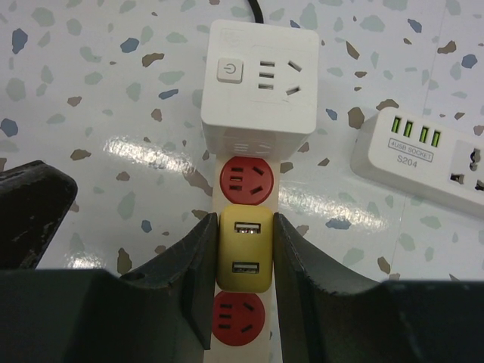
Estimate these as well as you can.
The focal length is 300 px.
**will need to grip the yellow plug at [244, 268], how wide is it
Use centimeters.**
1.8 centimeters

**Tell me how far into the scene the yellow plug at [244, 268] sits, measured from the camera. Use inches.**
5.1 inches

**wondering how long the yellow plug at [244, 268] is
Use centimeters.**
3.9 centimeters

